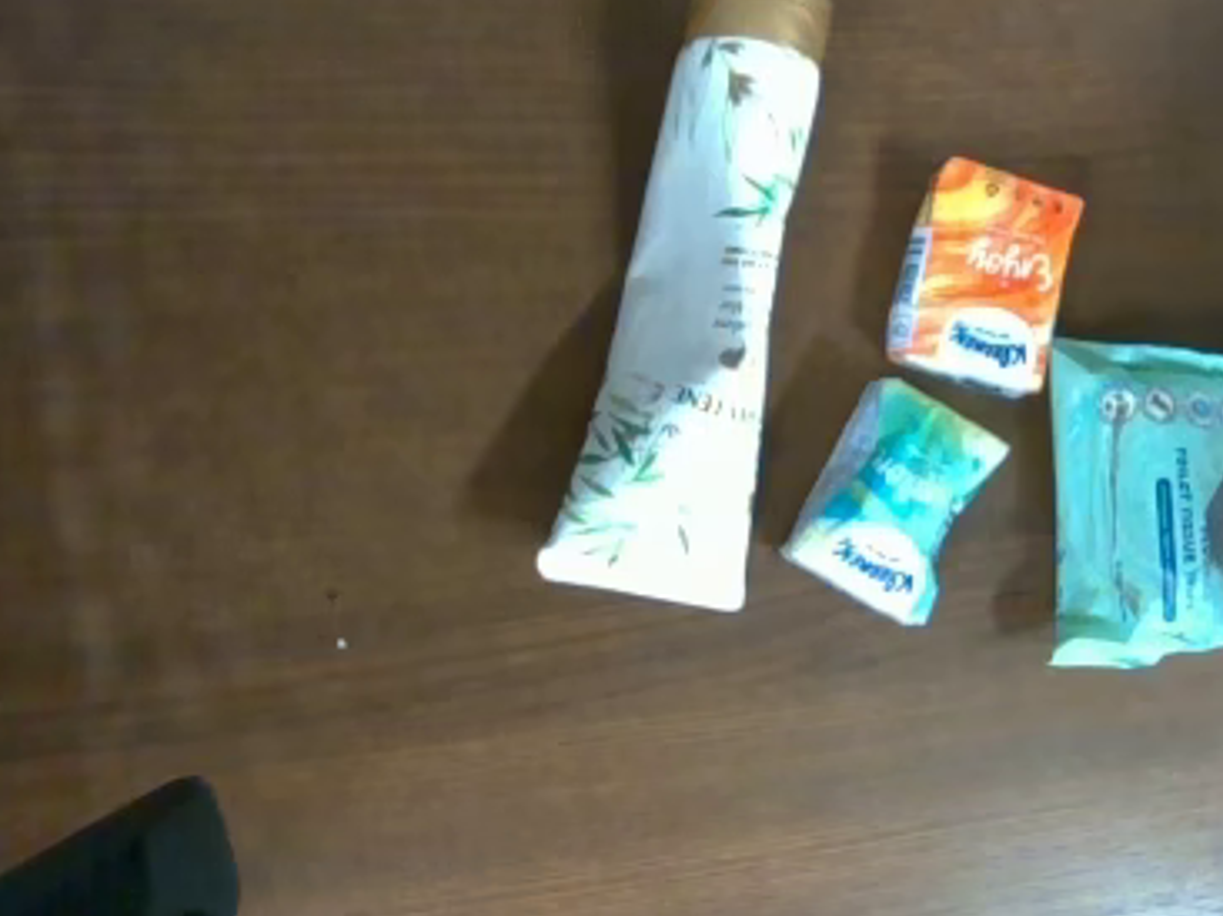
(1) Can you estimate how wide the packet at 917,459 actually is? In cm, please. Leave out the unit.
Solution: 4.6
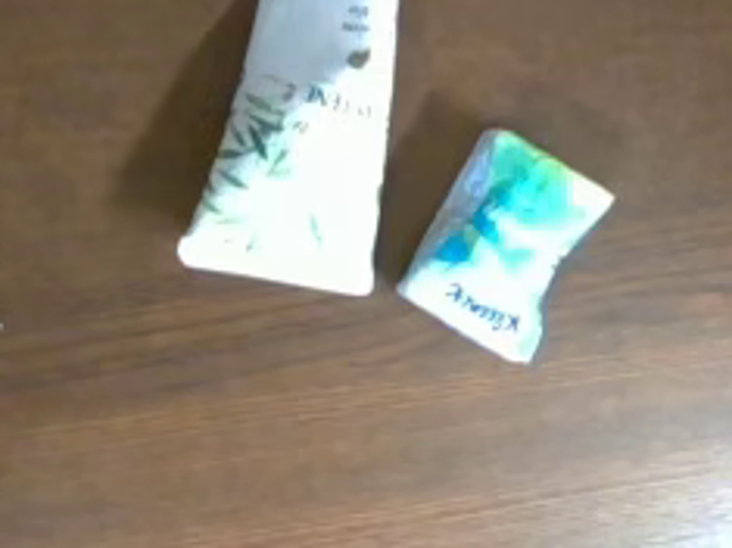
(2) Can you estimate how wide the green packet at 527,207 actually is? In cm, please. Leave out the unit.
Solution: 4.7
